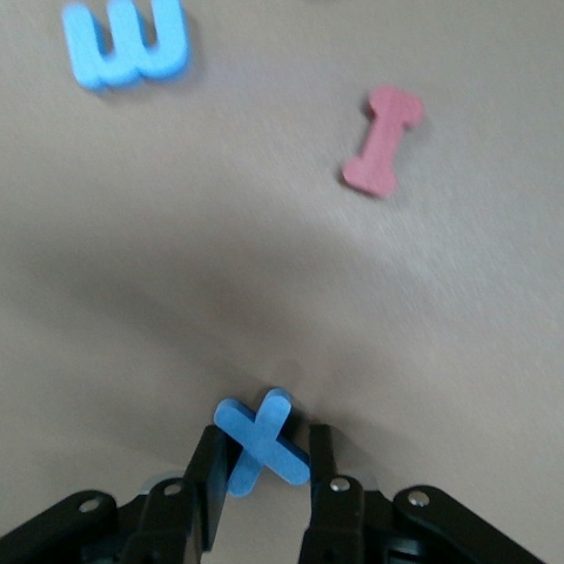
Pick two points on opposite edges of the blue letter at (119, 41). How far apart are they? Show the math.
Real size ≈ 3.7 cm
Edge pixels: (69, 49), (186, 32)
Size in pixels = √((186 - 69)² + (49 - 32)²) = 118 px
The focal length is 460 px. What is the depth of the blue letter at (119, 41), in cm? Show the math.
Depth = focal length × real size / size in pixels = 460 × 3.7 / 118 = 14.4 cm
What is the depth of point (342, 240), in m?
0.149
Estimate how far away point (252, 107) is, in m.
0.146
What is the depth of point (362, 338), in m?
0.152
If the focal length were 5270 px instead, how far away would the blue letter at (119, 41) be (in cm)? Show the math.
Depth = focal length × real size / size in pixels = 5270 × 3.7 / 118 = 165.2 cm
